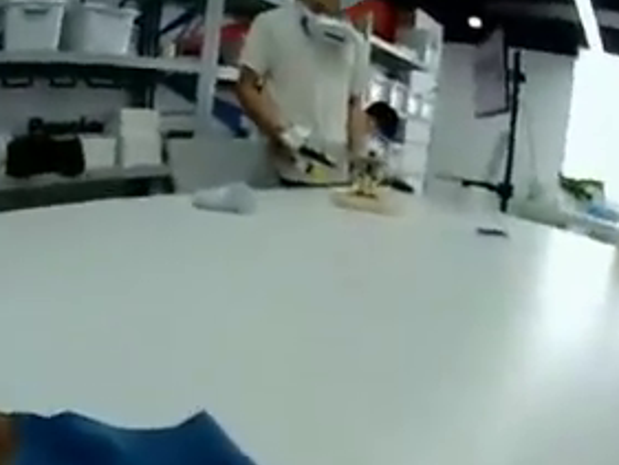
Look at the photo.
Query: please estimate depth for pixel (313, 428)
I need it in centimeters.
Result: About 27.6 centimeters.
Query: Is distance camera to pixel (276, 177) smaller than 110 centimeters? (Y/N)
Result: N
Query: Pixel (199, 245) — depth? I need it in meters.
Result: 0.680 meters, roughly.
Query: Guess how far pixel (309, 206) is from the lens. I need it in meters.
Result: Pixel (309, 206) sits about 1.189 meters away.
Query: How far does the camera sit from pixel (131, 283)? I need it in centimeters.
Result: The depth is 49.1 centimeters.
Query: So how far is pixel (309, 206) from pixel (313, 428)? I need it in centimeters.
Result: Best guess: 93.3 centimeters.
